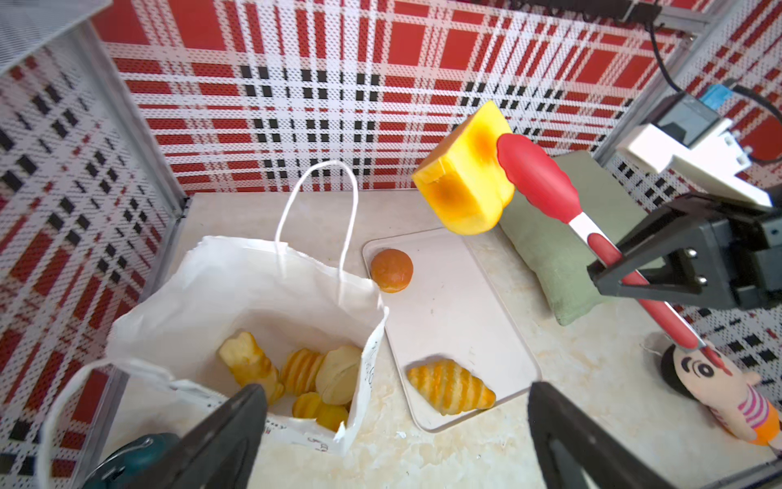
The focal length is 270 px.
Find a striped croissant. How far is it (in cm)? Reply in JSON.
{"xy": [457, 393], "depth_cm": 44.0}
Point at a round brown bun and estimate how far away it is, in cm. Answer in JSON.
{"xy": [392, 263], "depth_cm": 57.6}
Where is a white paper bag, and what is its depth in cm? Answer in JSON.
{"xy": [242, 284], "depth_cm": 35.3}
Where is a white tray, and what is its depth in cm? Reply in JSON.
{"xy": [449, 318], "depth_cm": 57.1}
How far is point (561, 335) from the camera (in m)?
0.59
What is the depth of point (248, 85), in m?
0.54
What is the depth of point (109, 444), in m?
0.38
